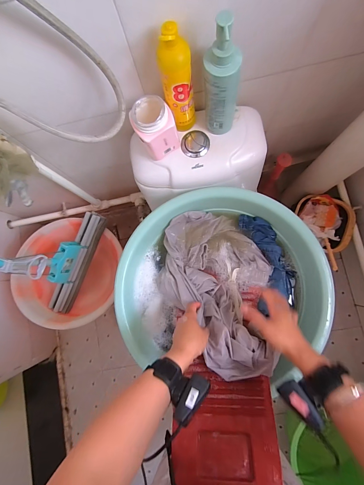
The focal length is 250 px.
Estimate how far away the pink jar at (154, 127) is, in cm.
54.0
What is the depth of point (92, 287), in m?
0.835
